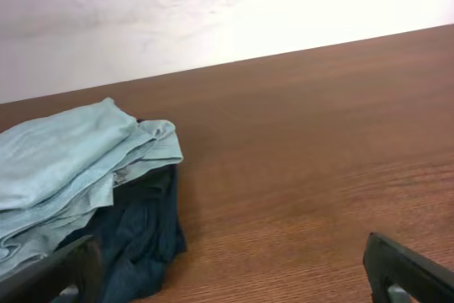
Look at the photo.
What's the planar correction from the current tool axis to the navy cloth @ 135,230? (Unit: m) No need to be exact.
0.09 meters to the left; 0.11 meters down.
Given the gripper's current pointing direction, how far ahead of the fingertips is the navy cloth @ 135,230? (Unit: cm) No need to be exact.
About 13 centimeters.
